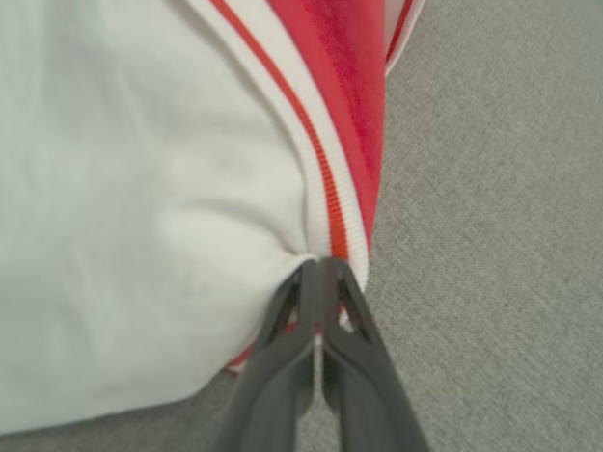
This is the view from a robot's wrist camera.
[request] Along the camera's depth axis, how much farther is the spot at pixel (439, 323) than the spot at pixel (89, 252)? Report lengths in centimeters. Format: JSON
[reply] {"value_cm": 4.6}
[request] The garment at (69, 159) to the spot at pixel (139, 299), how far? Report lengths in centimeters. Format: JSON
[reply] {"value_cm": 3.5}
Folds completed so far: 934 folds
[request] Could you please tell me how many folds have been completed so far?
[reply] So far, 934 folds have been completed.
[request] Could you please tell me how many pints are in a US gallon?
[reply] Eight pints
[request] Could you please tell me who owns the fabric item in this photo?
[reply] I can't tell from the photo.
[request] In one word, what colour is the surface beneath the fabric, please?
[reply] Gray
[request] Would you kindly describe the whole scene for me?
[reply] A piece of white and red fabric with striped trim lies loosely on a plain gray surface. The dark fingers of a gripper reach in from the bottom of the view, touching or close to the edge of the fabric.
